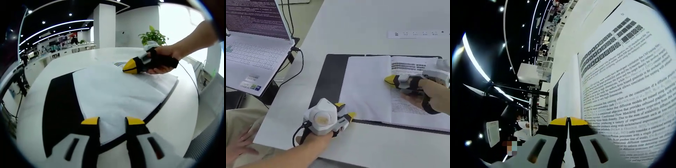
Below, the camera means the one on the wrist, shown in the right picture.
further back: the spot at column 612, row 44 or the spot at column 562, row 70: spot at column 562, row 70
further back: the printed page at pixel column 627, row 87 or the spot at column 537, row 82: spot at column 537, row 82
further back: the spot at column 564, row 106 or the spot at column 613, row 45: spot at column 564, row 106
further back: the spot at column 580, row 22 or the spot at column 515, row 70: spot at column 515, row 70
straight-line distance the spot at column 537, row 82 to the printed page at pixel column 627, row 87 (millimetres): 4794
